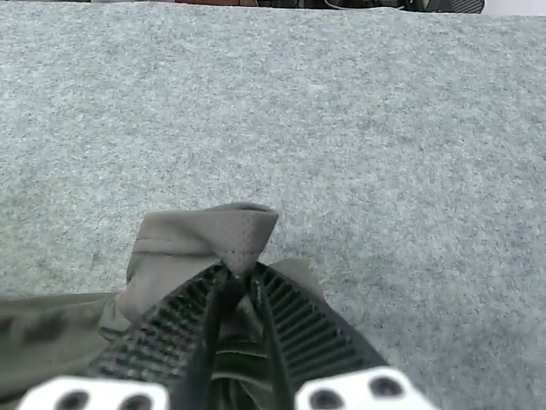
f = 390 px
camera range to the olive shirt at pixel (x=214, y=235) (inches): 5.4
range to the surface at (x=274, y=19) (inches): 15.4
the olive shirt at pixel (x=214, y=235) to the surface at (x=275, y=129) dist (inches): 7.8
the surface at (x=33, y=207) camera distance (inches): 11.6
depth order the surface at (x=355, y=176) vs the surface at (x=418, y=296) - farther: surface at (x=355, y=176)
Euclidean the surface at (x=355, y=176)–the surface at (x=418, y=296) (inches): 3.8
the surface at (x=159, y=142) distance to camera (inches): 12.6
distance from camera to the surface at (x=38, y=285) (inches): 10.4
